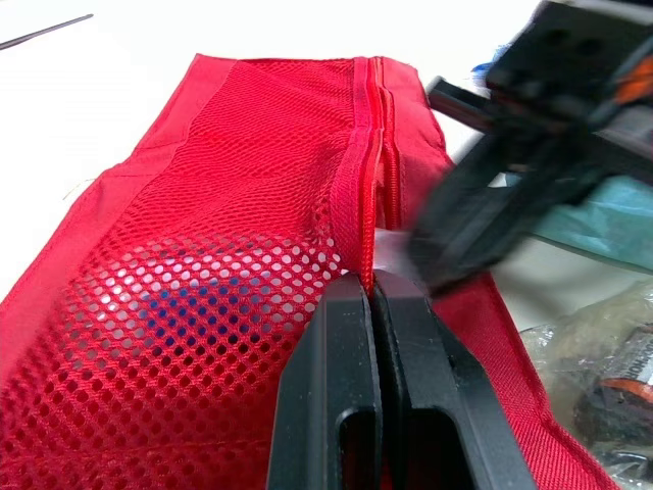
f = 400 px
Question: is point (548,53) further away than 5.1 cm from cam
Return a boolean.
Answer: true

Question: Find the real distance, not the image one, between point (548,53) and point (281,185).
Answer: about 9.7 cm

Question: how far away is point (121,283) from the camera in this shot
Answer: about 11.9 cm

